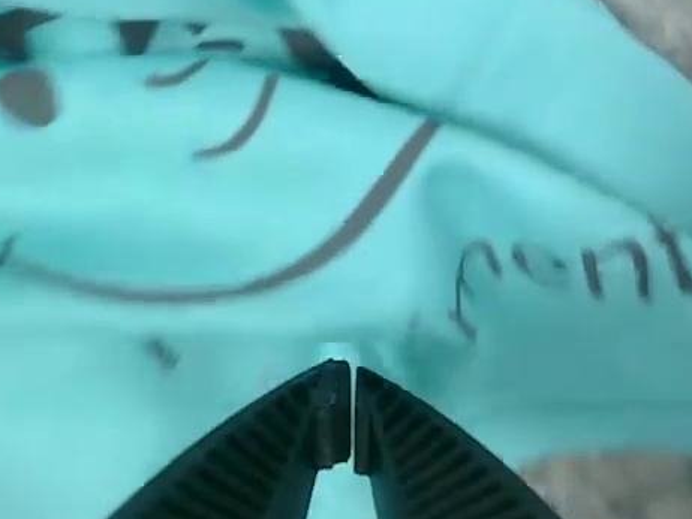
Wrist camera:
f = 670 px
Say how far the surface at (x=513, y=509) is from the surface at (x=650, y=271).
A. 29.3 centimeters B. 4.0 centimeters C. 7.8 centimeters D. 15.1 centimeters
C. 7.8 centimeters
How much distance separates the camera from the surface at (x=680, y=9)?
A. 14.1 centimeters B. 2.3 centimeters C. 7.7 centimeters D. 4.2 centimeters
A. 14.1 centimeters
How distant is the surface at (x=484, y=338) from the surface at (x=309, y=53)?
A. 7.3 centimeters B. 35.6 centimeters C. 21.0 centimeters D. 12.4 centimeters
A. 7.3 centimeters
